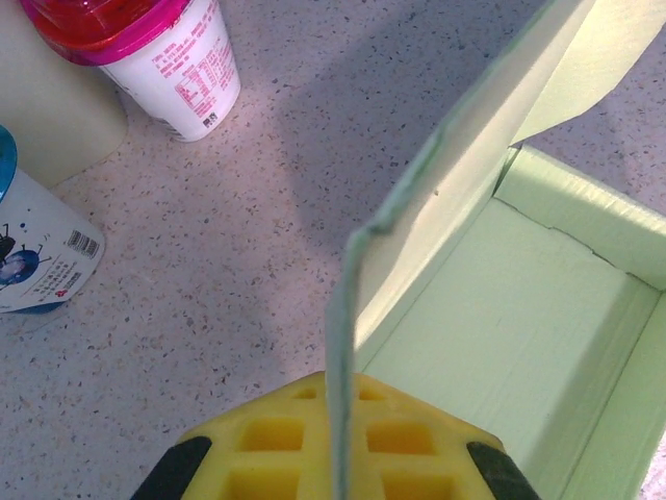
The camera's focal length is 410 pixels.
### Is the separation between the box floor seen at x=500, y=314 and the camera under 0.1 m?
nope

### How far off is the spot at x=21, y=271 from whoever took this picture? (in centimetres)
19.8 cm

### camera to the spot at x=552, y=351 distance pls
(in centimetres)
19.7 cm

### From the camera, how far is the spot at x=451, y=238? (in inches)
8.7 in

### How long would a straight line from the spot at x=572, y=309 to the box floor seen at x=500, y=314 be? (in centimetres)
3.7 cm

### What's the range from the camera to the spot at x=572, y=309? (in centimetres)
20.4 cm

